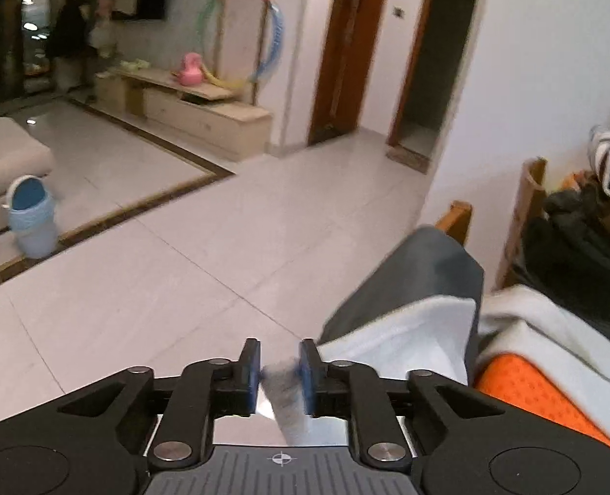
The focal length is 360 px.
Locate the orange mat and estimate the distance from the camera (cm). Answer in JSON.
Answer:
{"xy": [525, 387], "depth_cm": 39.1}

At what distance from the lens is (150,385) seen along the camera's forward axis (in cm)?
8.3

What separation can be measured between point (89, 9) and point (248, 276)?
362.2cm

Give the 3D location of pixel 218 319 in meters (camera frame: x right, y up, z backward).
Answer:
(-0.332, -0.280, -1.376)

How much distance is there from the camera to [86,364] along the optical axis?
1065 mm

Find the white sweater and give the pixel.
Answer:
(408, 338)

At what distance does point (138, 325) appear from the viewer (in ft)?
4.136

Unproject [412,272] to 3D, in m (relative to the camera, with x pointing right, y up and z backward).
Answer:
(0.104, -0.024, -0.343)

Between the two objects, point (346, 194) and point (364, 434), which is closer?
point (364, 434)

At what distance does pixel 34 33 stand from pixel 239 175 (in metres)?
3.279

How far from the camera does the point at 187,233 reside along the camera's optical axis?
69.86 inches

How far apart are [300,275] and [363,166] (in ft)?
4.992

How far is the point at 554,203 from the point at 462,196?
73.4 cm

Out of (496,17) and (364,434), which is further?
(496,17)

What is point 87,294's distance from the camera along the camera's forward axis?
1.318 metres

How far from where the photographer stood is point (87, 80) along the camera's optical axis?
346.5 cm

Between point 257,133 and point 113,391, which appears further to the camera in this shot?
point 257,133

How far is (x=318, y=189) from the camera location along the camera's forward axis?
7.956 feet

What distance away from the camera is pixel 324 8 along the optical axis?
2267 mm
